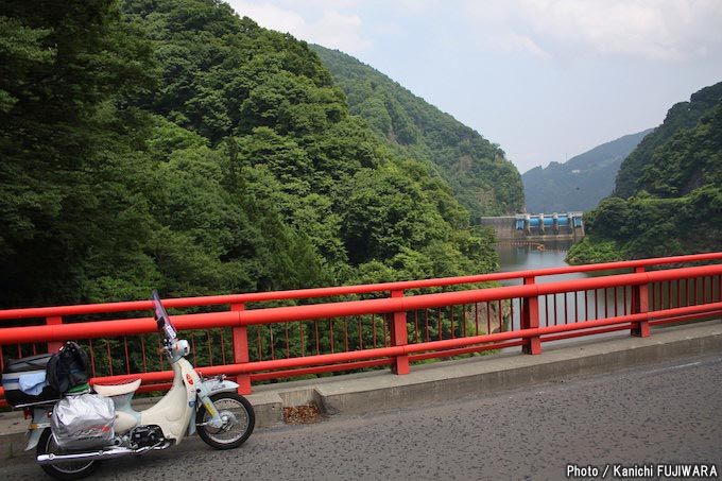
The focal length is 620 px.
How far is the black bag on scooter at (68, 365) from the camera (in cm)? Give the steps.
Edge pixels: (68, 341), (68, 393)
Actual size ≈ 33.8 cm
Size in the image = 393 − 341 = 52 px
Distance from the camera = focal length × actual size / size in the image = 620 × 33.8 / 52 = 403.0 cm
